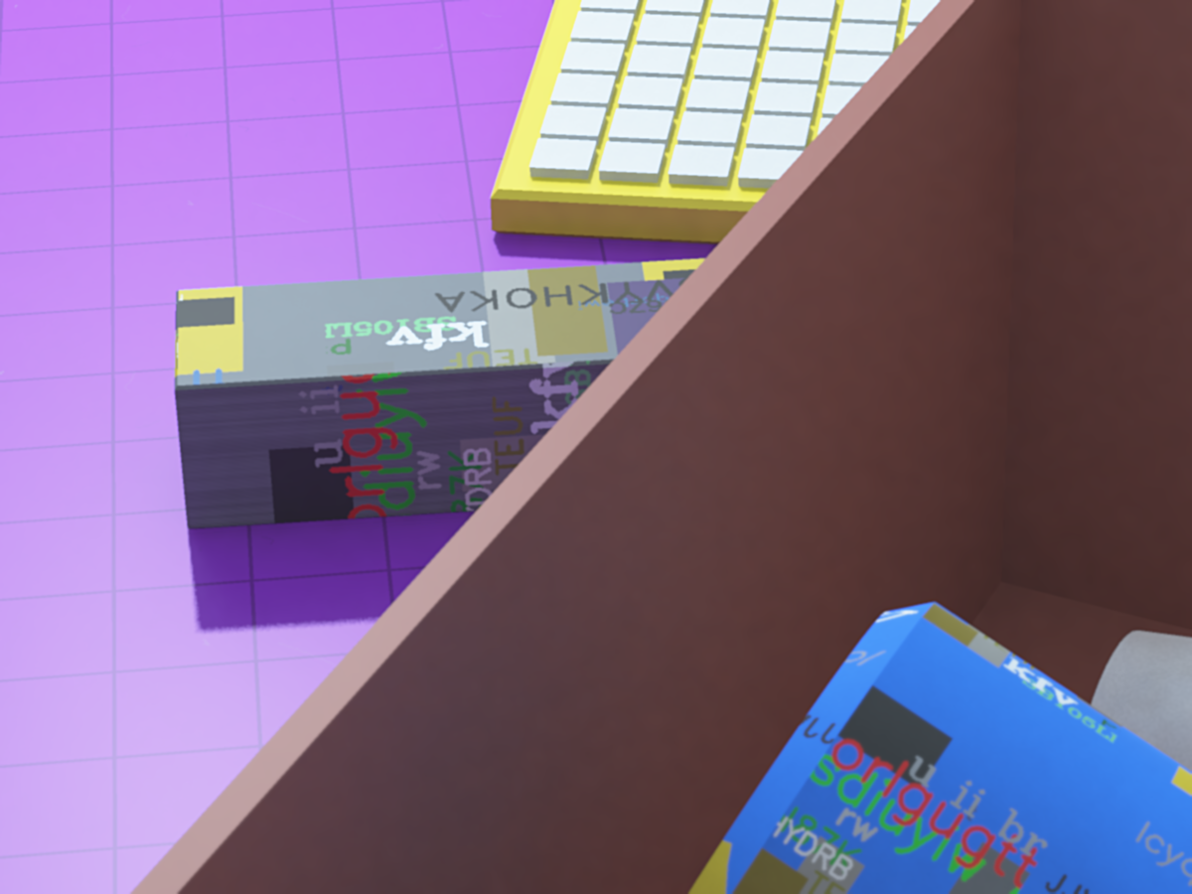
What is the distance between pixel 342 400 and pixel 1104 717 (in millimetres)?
352

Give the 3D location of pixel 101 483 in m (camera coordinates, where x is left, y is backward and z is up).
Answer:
(0.123, -1.046, -0.009)

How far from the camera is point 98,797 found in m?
0.940

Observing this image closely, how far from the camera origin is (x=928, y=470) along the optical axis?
3.040ft

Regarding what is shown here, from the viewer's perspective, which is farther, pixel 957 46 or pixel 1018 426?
pixel 1018 426

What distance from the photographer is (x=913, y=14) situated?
1.210 meters

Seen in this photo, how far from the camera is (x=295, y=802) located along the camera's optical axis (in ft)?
2.207

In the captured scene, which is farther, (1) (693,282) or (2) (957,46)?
(2) (957,46)

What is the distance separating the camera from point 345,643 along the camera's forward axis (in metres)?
0.987

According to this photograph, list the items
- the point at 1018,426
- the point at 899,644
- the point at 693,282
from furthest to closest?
the point at 1018,426 → the point at 693,282 → the point at 899,644

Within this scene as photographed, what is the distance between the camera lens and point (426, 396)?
101.2 cm

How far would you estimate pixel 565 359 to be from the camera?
3.318 ft

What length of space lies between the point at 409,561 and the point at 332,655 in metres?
0.041

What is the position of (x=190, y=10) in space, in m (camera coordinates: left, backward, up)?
(0.122, -1.261, 0.131)

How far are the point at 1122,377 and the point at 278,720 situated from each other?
20.7 cm

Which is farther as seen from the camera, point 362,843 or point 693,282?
point 693,282

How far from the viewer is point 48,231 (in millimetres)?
1152

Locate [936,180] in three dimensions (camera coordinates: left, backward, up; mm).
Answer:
(-72, -888, 56)

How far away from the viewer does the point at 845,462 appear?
87.6cm

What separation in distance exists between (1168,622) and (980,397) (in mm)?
76

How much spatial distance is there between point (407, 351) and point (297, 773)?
0.353 m

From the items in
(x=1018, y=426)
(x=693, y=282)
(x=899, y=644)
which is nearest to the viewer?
(x=899, y=644)

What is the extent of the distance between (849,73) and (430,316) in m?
0.202
